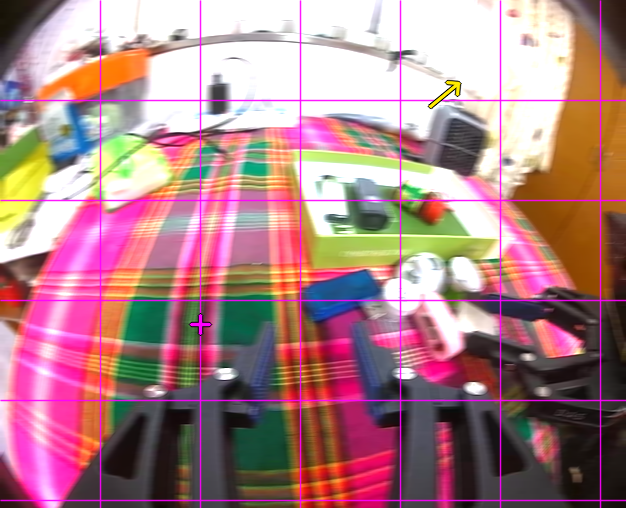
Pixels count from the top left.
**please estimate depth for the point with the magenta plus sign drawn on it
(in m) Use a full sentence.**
The z-distance from the camera to the point with the magenta plus sign drawn on it is 0.142 metres.

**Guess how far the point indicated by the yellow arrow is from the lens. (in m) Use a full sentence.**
The distance from the camera to the point indicated by the yellow arrow comes out to 0.535 metres.

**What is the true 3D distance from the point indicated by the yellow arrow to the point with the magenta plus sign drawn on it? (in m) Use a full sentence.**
Going straight from the point indicated by the yellow arrow to the point with the magenta plus sign drawn on it covers 0.966 metres.

